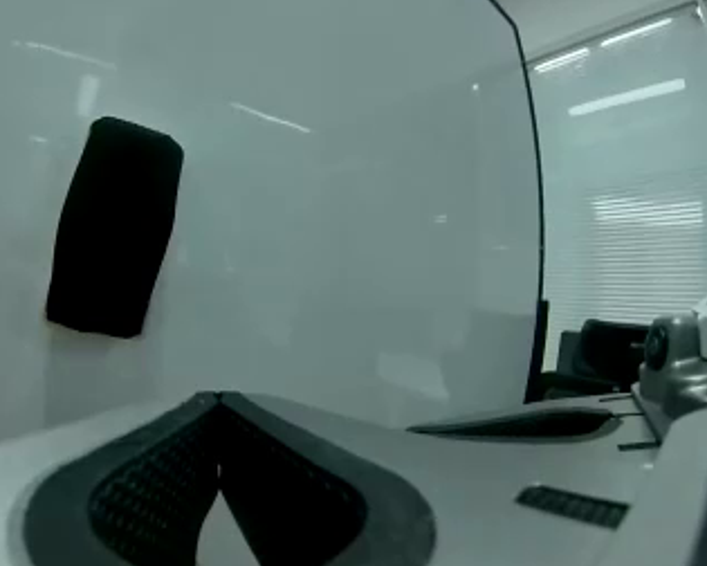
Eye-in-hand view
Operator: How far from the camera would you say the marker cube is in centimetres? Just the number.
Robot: Can't see any marker cube
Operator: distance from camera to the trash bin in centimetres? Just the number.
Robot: Can't see any trash bin
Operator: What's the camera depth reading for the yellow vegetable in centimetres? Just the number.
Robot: No yellow vegetable in this image
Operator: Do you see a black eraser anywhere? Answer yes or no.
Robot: Yes
